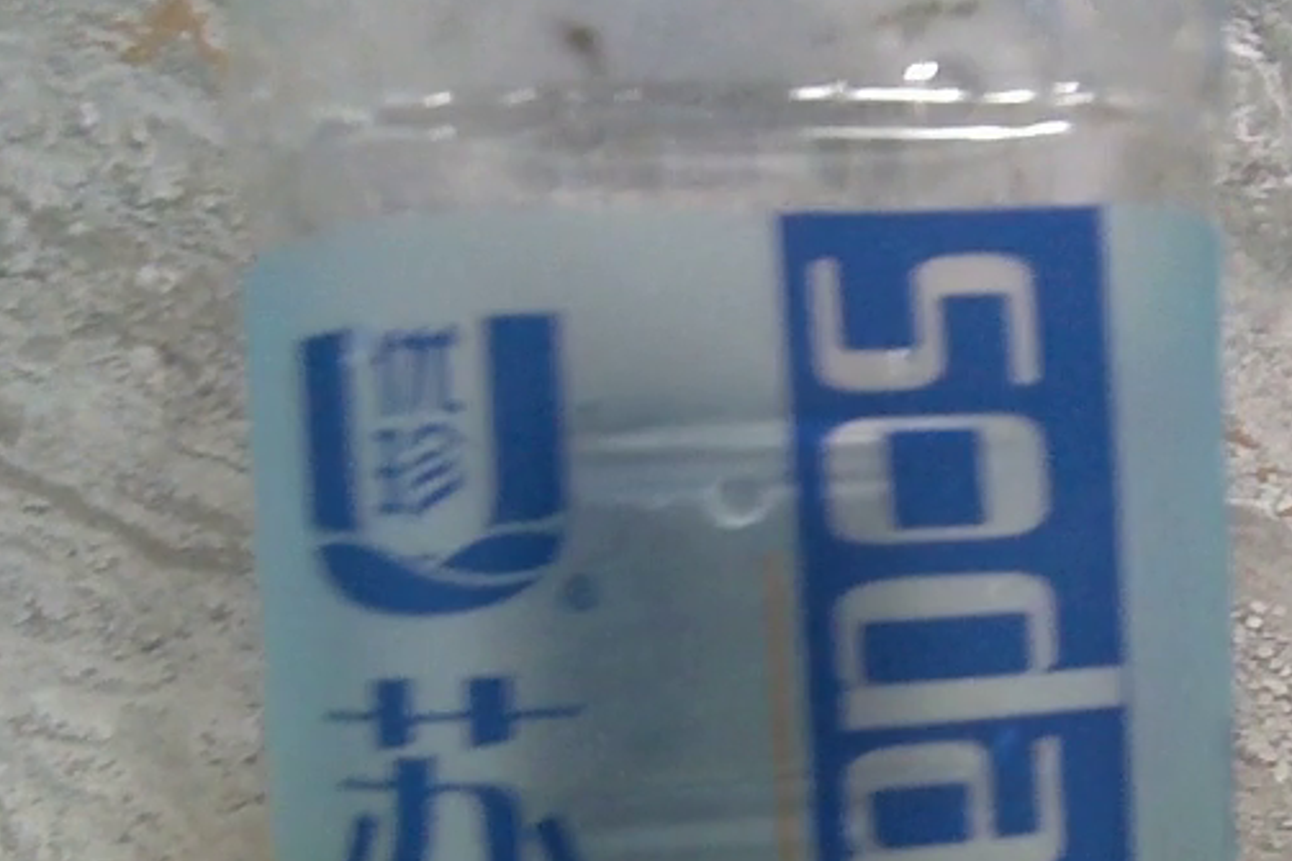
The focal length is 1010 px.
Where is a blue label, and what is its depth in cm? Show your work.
Location: (959, 579)
Edges: (811, 701), (1124, 685)
Span in pixels = √((1124 − 811)² + (701 − 685)²) = 313 px
Physical span ≈ 2.0 cm
Distance from the camera = focal length × physical span / span in pixels = 1010 × 2.0 / 313 = 6.5 cm
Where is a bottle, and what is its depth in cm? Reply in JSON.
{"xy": [730, 299], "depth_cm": 5.9}
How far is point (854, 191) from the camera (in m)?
0.104
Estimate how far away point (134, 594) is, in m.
0.097
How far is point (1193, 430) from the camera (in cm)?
6.5
